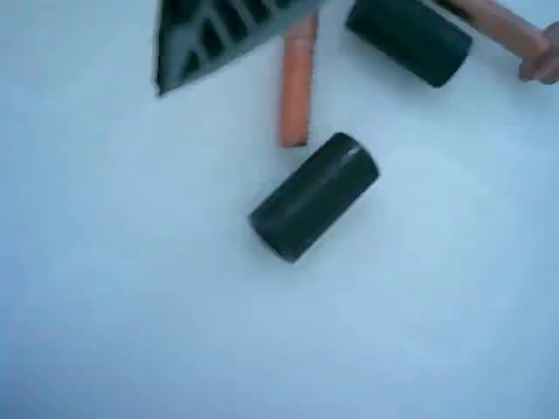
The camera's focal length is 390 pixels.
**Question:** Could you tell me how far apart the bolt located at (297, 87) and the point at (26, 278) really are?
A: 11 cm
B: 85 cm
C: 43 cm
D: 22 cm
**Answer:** D

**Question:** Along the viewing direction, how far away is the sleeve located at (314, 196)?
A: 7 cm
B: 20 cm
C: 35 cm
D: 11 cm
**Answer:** B

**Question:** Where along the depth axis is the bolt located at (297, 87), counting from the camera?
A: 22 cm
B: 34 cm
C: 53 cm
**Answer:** A

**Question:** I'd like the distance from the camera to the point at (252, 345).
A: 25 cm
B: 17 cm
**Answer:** A

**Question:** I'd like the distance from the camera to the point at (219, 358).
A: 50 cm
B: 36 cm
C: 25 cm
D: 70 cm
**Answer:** C

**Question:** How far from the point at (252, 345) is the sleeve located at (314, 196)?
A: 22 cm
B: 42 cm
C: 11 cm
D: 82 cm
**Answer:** C

